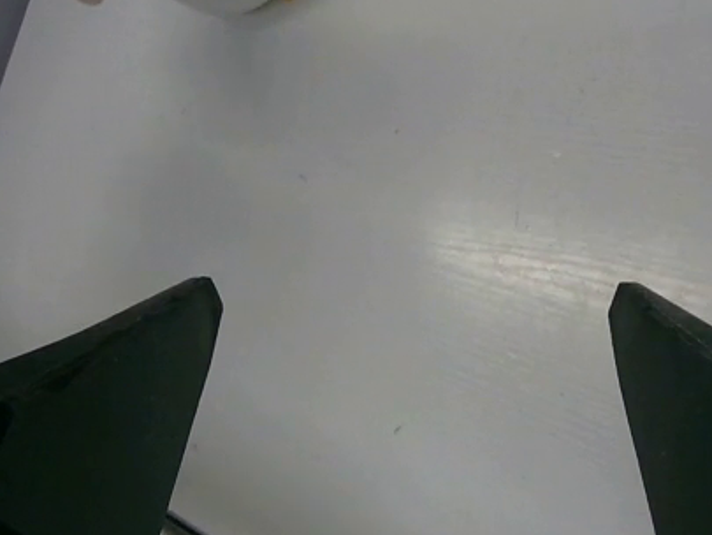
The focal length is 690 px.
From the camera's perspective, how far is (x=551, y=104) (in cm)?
37.0

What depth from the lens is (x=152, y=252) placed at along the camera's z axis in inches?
21.55

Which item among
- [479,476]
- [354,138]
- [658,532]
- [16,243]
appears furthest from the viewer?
[16,243]

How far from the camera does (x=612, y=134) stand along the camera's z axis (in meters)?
0.35

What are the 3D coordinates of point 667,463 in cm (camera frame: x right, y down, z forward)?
(5.1, 3.2, 11.1)

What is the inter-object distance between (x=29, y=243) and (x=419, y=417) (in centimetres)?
42.7

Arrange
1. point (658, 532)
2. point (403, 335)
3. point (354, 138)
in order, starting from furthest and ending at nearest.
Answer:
point (354, 138) > point (403, 335) > point (658, 532)

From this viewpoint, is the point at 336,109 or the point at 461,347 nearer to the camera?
the point at 461,347

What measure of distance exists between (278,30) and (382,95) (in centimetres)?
11.8

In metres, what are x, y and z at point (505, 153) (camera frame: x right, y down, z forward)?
(0.085, -0.064, 0.382)

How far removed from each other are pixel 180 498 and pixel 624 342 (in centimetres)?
41.6

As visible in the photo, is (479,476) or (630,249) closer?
(630,249)

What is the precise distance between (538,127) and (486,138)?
0.107ft

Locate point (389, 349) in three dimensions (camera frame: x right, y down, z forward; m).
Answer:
(0.021, 0.047, 0.409)

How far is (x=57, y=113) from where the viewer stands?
0.66 meters

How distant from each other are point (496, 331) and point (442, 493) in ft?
0.30

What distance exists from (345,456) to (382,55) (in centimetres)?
25.1

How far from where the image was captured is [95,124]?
2.032 feet

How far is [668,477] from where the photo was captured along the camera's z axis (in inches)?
4.35

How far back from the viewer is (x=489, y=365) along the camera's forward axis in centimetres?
37.0

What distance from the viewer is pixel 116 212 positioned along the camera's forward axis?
0.58 m

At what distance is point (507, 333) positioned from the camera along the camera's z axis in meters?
0.37

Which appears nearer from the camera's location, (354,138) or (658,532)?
(658,532)
